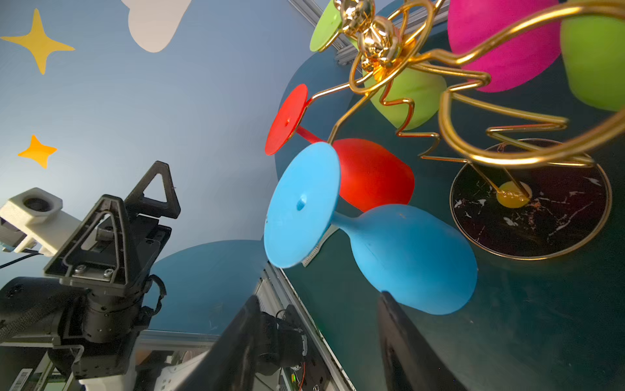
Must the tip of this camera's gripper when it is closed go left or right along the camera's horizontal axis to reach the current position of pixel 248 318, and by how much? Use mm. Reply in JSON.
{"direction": "left", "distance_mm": 23}

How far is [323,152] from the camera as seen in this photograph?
13.7 cm

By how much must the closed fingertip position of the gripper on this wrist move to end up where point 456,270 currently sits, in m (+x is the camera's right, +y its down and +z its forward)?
(0.112, 0.017, 0.078)

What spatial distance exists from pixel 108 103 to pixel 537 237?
82.1cm

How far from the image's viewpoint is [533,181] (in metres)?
0.28

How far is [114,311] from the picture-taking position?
0.850 feet

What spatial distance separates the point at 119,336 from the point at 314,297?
366 millimetres

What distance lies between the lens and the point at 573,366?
218mm

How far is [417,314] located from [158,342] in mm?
724

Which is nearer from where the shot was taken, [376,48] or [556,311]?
[376,48]

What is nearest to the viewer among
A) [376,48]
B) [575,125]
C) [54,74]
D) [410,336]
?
[410,336]

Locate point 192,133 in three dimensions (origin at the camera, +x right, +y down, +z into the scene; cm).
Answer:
(-33.8, -11.8, 60.7)

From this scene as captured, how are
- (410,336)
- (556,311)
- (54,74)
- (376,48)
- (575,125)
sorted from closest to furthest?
(410,336) < (376,48) < (556,311) < (575,125) < (54,74)

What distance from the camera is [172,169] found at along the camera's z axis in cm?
59.9

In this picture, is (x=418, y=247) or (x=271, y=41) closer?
(x=418, y=247)

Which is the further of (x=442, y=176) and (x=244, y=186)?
(x=244, y=186)

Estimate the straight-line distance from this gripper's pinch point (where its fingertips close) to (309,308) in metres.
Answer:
0.51

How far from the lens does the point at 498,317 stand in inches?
10.68

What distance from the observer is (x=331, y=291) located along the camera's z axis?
1.640ft

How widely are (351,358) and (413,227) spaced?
0.36 metres

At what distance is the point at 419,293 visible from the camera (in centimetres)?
16.8

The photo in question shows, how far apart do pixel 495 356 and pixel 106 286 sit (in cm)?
42.3

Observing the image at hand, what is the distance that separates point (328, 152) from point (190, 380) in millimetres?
107

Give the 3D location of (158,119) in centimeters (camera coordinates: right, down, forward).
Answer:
(-40.3, -14.3, 56.4)

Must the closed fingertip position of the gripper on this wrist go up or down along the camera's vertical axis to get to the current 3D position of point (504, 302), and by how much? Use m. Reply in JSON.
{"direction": "down", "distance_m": 0.093}

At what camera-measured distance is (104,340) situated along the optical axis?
26.7 centimetres

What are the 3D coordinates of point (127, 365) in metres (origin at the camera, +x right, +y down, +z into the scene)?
(-0.255, 0.238, 0.300)
